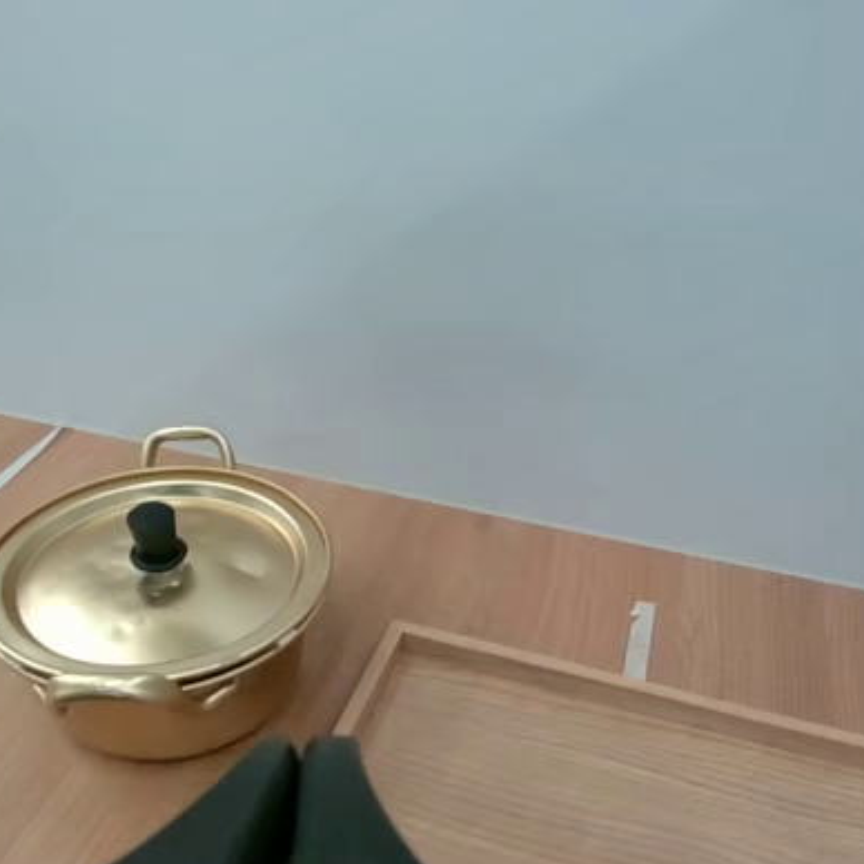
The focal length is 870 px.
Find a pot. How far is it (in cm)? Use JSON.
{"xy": [161, 711], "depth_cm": 36.4}
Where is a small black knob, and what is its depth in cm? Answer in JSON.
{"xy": [154, 535], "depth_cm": 38.7}
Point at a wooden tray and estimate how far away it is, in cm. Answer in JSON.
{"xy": [642, 816], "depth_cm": 37.2}
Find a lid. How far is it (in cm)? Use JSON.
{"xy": [67, 582], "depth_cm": 38.4}
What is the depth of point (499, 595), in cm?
49.2
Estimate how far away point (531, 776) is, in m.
0.387
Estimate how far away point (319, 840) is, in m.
0.086
